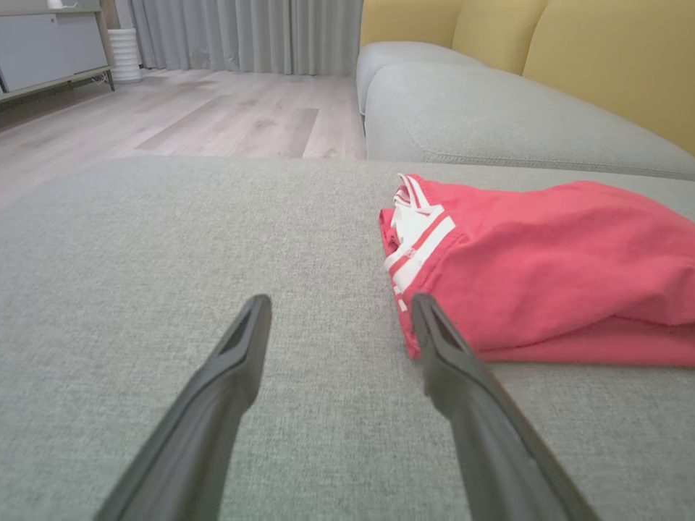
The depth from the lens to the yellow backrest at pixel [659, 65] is 782mm.
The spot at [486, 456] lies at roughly 62mm from the camera.
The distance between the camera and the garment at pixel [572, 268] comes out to 172mm.
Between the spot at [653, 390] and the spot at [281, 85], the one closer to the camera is the spot at [653, 390].
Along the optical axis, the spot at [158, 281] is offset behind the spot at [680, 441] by 61mm.
